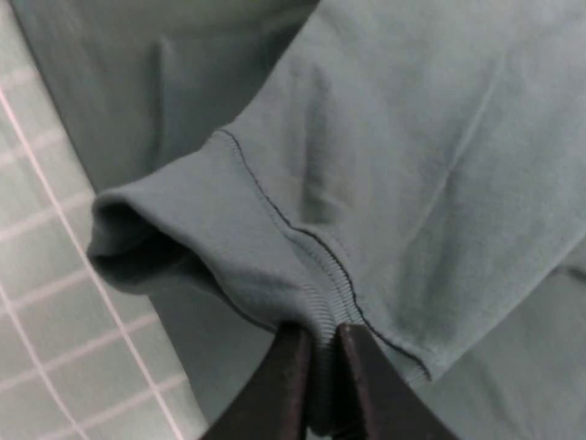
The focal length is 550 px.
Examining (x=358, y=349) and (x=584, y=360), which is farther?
(x=584, y=360)

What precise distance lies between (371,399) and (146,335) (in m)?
0.235

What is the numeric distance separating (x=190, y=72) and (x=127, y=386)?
17.0 centimetres

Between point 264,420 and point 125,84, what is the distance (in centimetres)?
24.9

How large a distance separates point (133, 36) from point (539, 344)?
0.272 metres

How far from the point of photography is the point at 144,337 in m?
0.298

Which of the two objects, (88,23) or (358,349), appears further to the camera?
(88,23)

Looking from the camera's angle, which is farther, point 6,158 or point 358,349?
point 6,158

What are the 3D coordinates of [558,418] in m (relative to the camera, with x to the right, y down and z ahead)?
(0.147, 0.109, 0.300)

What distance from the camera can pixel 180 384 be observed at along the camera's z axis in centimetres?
29.8

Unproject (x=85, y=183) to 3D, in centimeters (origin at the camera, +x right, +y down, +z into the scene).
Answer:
(-11.0, -2.0, 29.7)

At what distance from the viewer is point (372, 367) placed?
9.3 centimetres

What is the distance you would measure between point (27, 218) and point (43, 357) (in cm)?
7.5

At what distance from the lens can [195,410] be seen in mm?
298

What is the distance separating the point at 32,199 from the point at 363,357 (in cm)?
25.5

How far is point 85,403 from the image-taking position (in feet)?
0.986

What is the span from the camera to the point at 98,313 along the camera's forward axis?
0.981 feet

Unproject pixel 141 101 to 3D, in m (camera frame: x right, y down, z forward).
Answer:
(-0.079, -0.062, 0.292)

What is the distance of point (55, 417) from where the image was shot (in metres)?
0.302

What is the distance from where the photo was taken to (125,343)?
299 millimetres

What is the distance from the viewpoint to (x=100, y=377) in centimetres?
30.0
